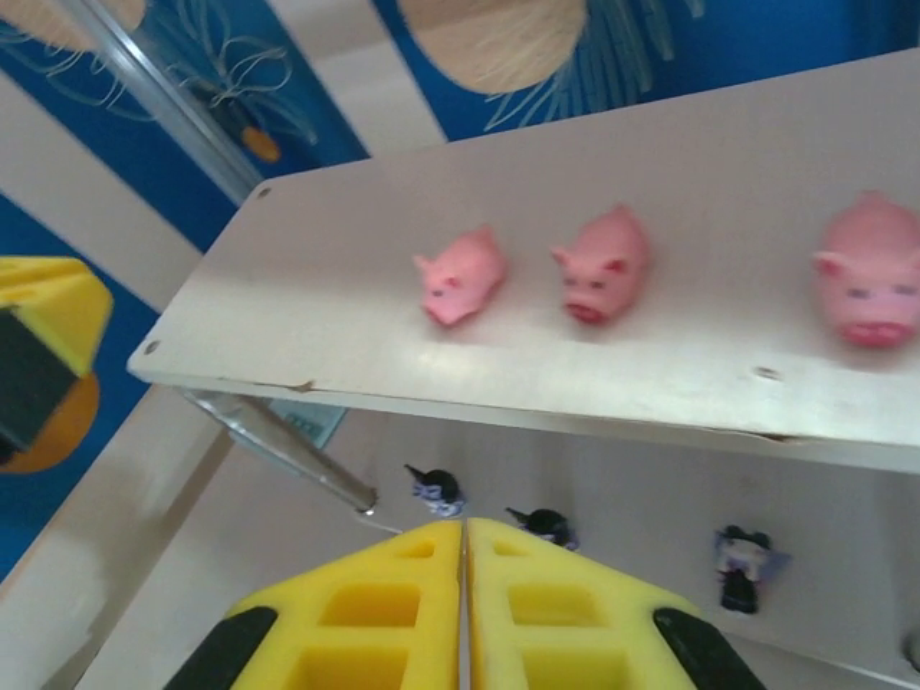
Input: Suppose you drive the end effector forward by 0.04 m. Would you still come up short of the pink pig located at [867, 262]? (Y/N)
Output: Y
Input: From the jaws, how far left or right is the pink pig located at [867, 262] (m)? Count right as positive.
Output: +0.121
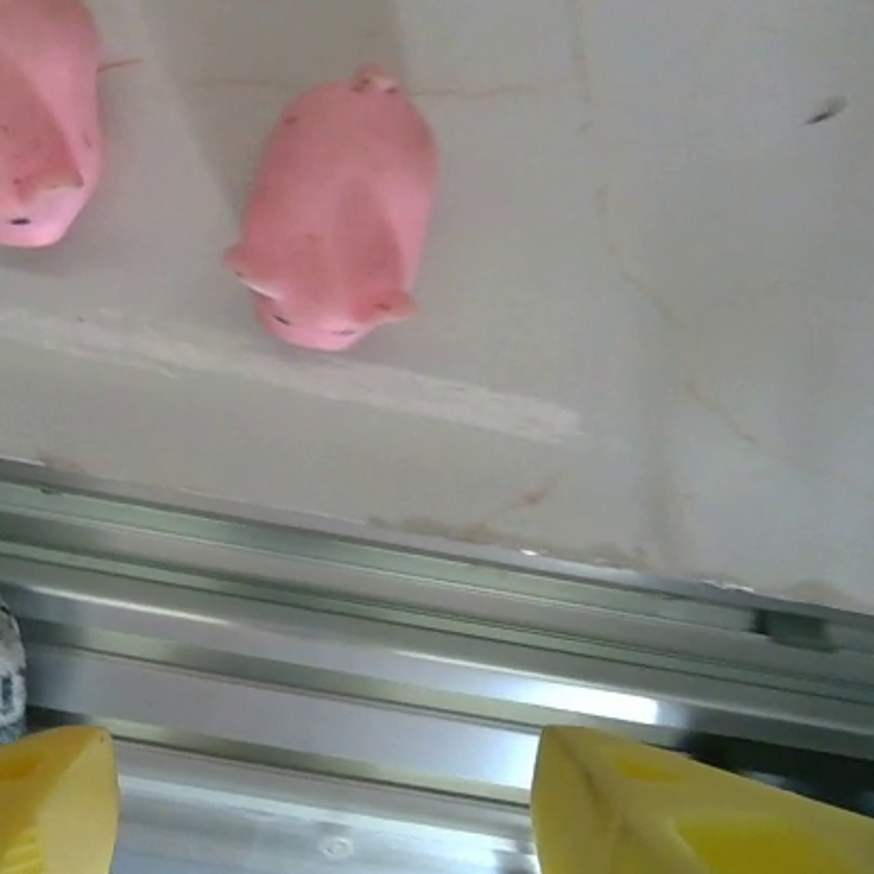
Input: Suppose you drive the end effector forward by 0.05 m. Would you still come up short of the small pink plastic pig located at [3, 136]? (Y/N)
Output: Y
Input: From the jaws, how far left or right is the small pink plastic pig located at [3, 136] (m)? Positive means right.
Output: -0.051
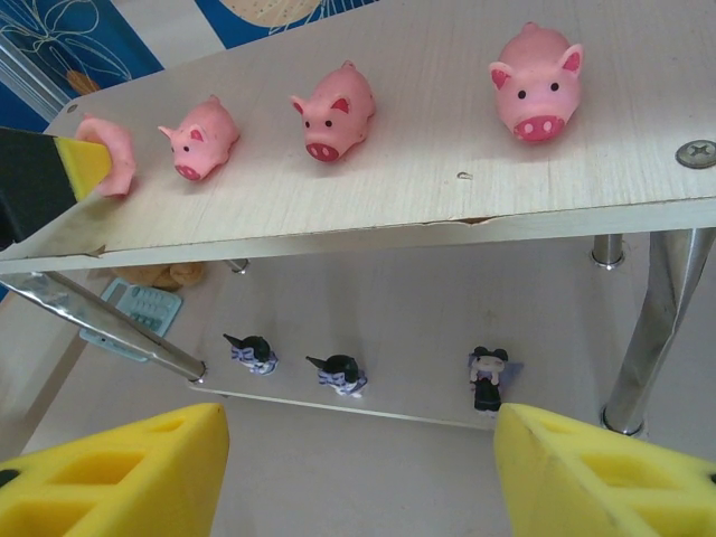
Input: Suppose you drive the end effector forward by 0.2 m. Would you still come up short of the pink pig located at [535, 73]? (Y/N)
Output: N
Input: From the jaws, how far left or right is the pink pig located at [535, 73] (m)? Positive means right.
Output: +0.062
